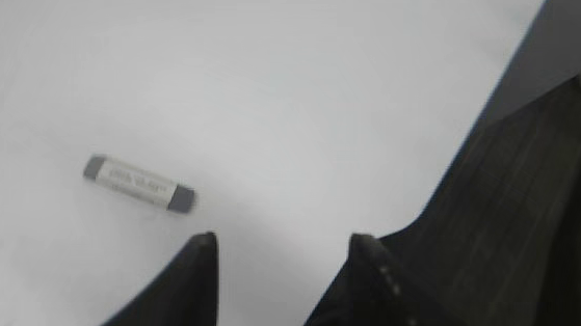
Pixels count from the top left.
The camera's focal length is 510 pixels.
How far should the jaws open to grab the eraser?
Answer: 0.7 in
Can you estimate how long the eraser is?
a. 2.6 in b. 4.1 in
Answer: a. 2.6 in
